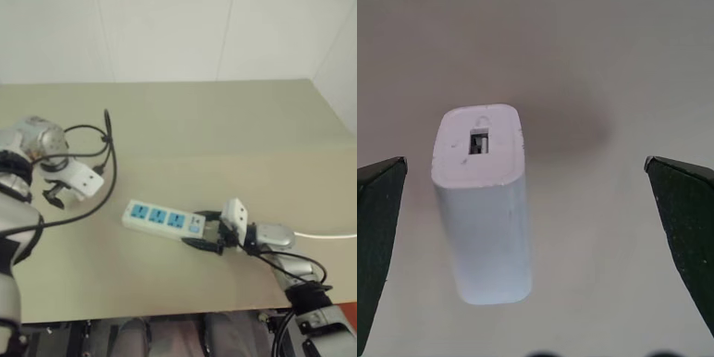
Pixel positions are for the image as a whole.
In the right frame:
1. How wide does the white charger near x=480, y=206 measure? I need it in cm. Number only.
2.3
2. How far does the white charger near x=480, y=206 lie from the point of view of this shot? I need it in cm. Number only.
9.3
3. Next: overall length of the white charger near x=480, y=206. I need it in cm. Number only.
6.3
